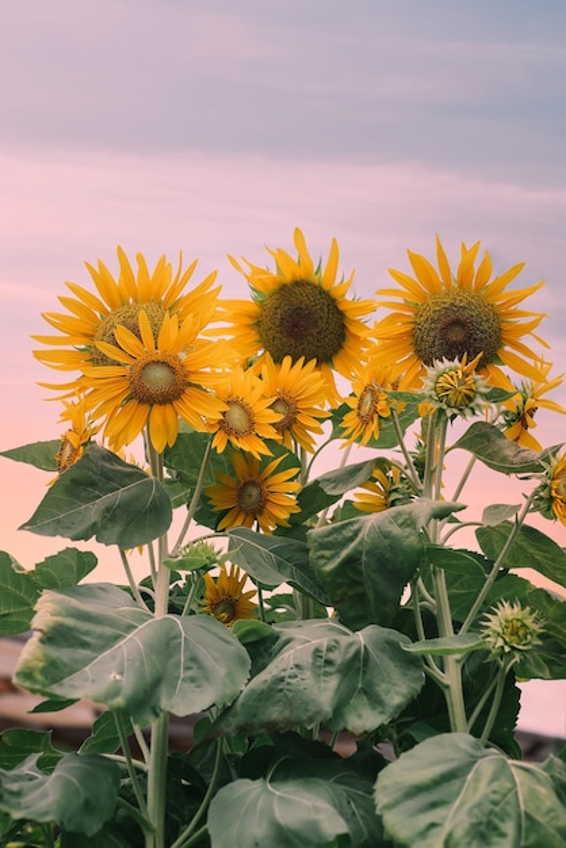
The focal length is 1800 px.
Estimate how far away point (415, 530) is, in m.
1.66
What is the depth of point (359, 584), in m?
1.69
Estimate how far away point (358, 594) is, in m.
1.70
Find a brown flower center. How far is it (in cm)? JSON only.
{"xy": [157, 378], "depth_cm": 170.7}
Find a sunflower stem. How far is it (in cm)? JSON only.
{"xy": [497, 565], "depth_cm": 169.2}
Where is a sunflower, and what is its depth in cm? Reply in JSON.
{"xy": [121, 309], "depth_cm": 178.2}
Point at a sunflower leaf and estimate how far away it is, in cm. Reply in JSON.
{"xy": [129, 654], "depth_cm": 156.3}
